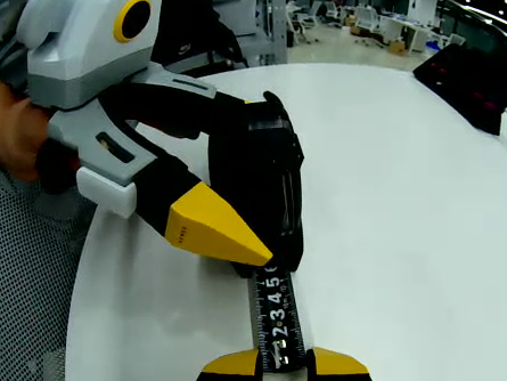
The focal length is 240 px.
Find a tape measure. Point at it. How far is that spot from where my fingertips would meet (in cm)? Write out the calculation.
Where the fingertips would meet: pixel (292, 337), depth ≈ 12.5 cm
Tape measure: pixel (276, 321), depth ≈ 11.6 cm
Ahead = object depth − fingertip depth = 11.6 − 12.5 = -0.9 cm
Right of the fingertips ≈ -0.9 cm
Down from the fingertips ≈ -1.4 cm
Total distance = √(ahead² + right² + down²) = √((-0.9)² + (-0.9)² + (-1.4)²) = 1.9 cm
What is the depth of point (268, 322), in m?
0.116
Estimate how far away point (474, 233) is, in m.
0.171
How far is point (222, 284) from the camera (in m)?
0.158
